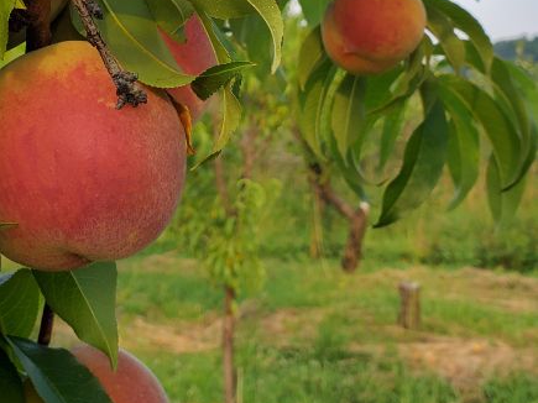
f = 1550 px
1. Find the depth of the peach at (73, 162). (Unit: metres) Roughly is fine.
0.52 metres
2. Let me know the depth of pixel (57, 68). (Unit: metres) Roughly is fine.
0.53 metres
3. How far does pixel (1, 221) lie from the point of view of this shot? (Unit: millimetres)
539 millimetres
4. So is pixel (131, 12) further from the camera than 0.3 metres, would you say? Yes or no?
yes
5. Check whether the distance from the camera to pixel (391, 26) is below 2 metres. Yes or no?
yes
